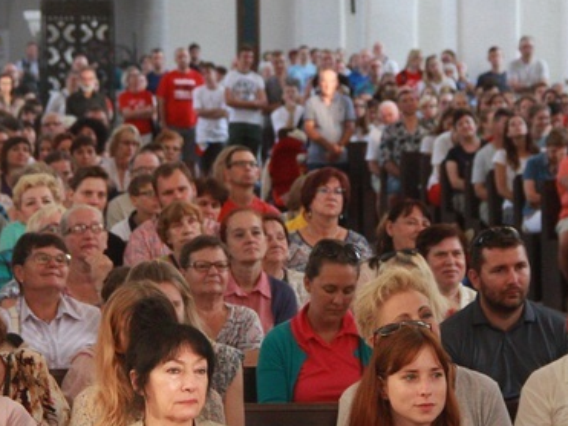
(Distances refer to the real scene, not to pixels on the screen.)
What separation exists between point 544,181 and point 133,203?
3.30 m

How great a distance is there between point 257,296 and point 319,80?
11.8 meters

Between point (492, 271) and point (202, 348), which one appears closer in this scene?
point (202, 348)

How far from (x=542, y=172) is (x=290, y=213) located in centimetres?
311

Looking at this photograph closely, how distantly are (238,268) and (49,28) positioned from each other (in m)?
22.2

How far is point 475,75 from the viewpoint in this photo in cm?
2179

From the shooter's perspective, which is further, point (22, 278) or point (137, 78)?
point (137, 78)

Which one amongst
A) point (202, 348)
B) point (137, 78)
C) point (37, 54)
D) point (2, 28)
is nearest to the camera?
point (202, 348)

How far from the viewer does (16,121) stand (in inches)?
556

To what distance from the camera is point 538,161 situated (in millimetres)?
12753

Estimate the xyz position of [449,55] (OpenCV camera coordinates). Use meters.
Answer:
(1.91, -1.81, 20.69)

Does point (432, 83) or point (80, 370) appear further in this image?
point (432, 83)

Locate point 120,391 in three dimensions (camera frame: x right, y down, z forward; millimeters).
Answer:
(-462, 504, 5085)

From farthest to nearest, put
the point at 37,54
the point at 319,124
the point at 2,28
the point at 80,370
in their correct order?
the point at 2,28 → the point at 37,54 → the point at 319,124 → the point at 80,370

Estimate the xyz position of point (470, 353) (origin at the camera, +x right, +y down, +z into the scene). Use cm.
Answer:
(70, 53, 673)

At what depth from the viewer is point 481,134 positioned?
15.7 m

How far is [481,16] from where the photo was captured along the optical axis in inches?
860

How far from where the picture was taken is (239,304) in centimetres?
789

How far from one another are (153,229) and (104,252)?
0.32 m

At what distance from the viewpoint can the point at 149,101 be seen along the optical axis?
21002 millimetres

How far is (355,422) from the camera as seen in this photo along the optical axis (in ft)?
16.1

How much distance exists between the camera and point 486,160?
13.8 meters

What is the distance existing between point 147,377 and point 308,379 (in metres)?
1.82
